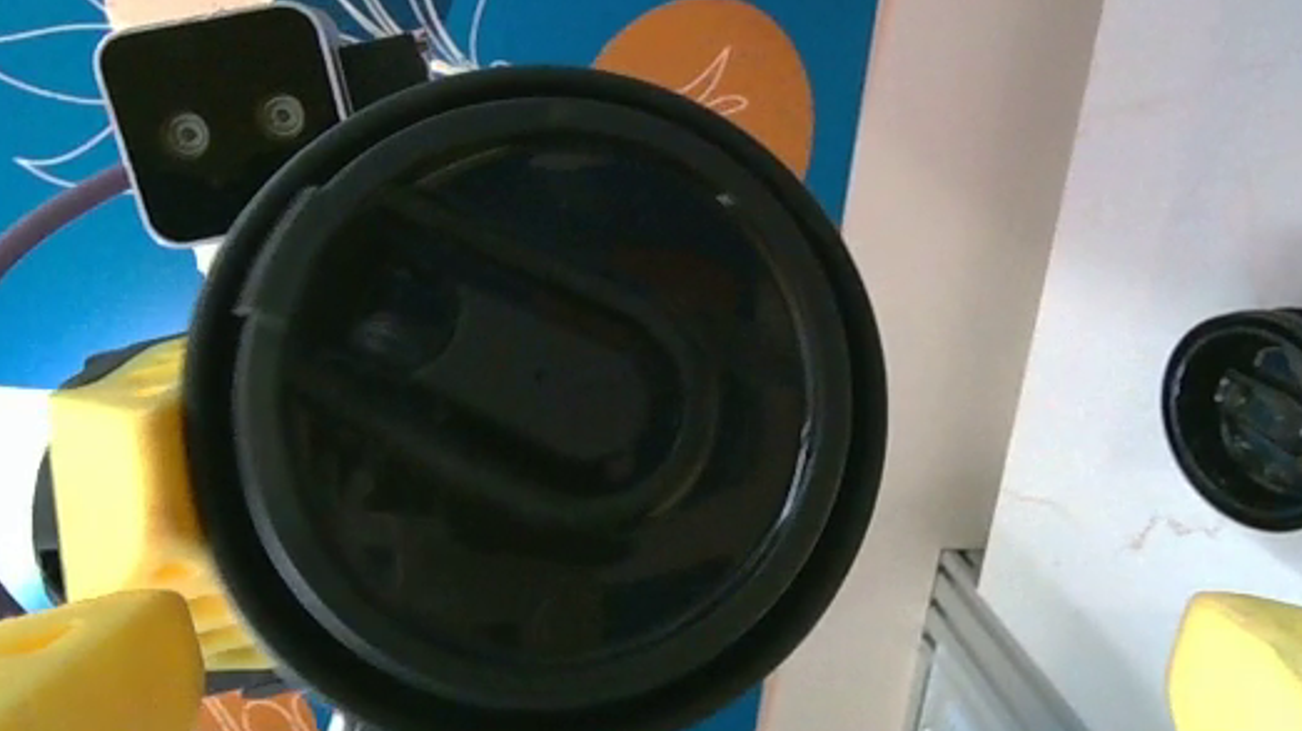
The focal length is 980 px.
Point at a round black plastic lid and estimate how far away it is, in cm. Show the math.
Position in the image: (1283, 400)
Opposite edges: (1277, 310), (1292, 529)
Size in the image = sqrt((1292 - 1277)^2 + (529 - 310)^2) = 220 px
Physical size: about 8.8 cm
Depth = focal length * physical size / size in the image = 980 * 8.8 / 220 = 39.2 cm
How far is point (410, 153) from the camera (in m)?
0.111
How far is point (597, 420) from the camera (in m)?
0.113
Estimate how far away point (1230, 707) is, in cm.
8.5
